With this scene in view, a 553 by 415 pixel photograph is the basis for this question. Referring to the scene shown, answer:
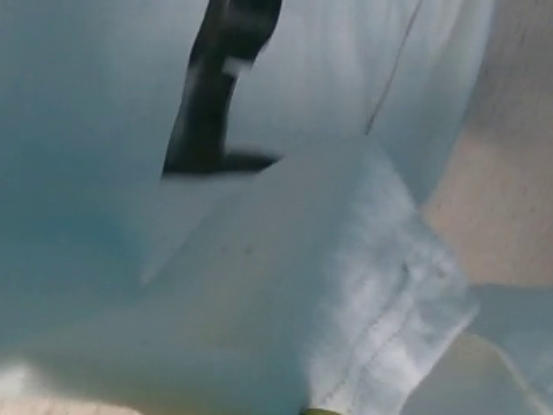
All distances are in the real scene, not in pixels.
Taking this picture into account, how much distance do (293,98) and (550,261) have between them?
389 mm

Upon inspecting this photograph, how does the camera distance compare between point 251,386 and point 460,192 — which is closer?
point 251,386

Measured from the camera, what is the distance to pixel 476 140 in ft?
1.304

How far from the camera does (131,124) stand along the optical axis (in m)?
0.217

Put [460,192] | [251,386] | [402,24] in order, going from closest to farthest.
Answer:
[251,386] < [402,24] < [460,192]

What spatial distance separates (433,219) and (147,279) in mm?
210

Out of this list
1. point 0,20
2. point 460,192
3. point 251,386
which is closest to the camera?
point 251,386

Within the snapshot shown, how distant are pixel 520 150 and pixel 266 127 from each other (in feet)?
0.840

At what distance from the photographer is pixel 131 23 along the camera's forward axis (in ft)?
0.675

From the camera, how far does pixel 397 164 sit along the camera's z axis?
0.337 metres

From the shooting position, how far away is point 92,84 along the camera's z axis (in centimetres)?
20.3

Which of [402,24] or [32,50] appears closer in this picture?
[32,50]

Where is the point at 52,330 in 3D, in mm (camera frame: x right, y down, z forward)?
(-74, 41, 206)

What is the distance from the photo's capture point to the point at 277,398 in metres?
0.087

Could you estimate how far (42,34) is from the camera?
0.187 meters

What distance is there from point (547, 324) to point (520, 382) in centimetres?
2.5

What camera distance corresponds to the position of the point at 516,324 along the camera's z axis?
223mm

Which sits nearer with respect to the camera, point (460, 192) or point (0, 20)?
point (0, 20)

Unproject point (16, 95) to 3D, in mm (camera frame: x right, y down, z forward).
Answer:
(-77, -33, 187)

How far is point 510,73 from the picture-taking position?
40.2 cm

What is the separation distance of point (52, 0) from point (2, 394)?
128 millimetres

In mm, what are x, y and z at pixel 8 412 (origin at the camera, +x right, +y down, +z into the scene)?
(-92, 71, 214)

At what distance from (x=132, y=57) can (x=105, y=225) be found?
5.9cm
